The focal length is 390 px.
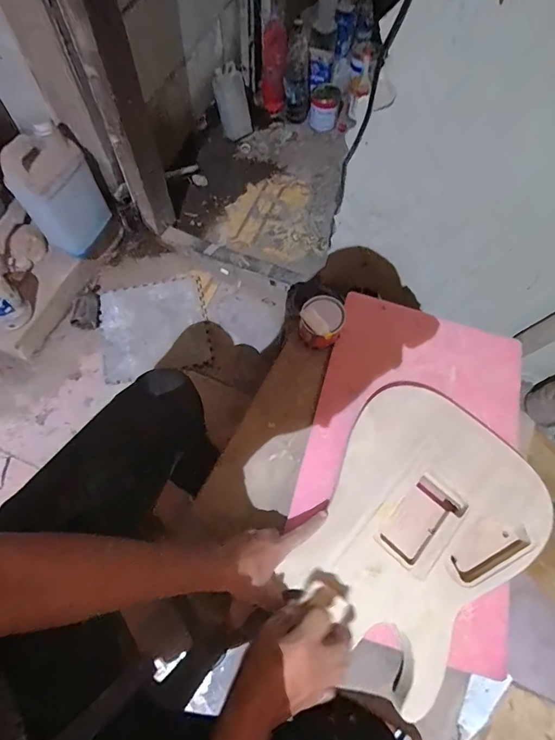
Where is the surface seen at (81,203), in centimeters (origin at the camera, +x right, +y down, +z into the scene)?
(-50.2, -42.7, 100.7)

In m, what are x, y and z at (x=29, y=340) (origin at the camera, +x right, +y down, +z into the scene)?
(-0.675, -0.079, 1.066)

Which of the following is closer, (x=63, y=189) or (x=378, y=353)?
(x=378, y=353)

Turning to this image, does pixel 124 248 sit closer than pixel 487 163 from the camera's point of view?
No

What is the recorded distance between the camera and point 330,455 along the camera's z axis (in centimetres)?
62.9

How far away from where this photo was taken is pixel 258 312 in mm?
1173

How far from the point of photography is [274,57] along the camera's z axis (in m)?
1.314

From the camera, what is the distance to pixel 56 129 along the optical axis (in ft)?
2.923

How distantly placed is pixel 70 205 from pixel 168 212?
0.293 metres

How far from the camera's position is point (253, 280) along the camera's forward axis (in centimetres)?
120.8

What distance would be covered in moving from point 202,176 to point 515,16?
1.019m

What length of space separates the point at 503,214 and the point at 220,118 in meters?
1.048

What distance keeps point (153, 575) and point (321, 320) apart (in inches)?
16.12

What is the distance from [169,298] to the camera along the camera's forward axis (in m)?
1.176

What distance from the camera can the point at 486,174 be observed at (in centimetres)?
69.6

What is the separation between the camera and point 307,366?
0.677 meters

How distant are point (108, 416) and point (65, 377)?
0.627 metres

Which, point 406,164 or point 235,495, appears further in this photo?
point 406,164

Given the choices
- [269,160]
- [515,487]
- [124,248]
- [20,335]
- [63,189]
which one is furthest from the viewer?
[269,160]

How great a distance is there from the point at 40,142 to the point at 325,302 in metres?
0.739

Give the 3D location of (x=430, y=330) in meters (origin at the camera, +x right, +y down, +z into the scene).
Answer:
(0.281, -0.072, 0.722)

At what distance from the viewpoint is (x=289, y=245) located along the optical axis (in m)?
1.275

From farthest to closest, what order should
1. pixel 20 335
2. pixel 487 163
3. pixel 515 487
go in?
pixel 20 335 > pixel 487 163 > pixel 515 487
